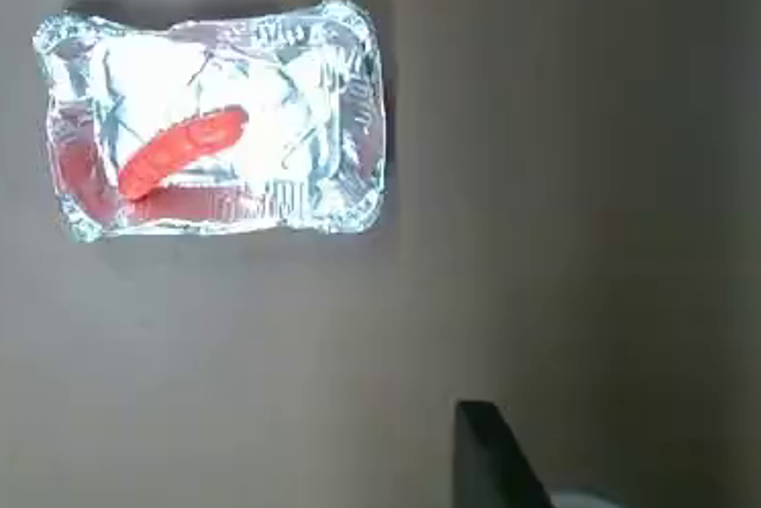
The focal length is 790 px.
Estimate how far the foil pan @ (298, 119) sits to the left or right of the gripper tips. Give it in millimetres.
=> right 22 millimetres
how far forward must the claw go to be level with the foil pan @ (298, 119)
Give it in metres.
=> 0.409 metres
